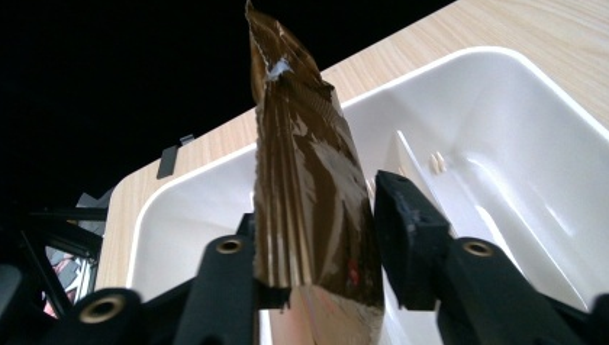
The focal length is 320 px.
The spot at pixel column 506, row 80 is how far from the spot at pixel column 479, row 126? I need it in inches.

1.7 in

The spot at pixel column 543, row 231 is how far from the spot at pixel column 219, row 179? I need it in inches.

8.0 in

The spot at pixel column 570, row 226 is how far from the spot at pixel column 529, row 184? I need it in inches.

1.2 in

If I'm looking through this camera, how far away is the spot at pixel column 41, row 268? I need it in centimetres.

About 112.6 cm.

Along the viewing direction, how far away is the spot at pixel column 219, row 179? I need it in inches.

8.2 in.

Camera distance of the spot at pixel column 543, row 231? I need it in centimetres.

The camera is 18.6 cm from the spot at pixel column 543, row 231.

